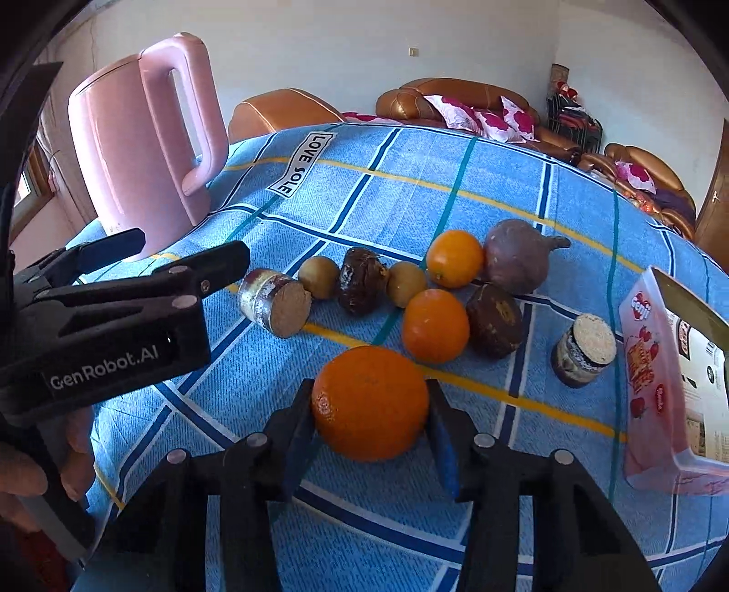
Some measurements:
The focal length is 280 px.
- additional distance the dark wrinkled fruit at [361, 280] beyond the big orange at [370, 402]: 0.052 m
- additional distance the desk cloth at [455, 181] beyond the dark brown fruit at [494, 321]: 0.085 m
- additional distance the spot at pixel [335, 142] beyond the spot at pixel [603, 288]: 0.082 m
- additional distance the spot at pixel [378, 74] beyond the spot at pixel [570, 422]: 1.560 m
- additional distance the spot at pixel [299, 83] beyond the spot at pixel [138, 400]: 1.375 m
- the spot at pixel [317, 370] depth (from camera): 0.138 m
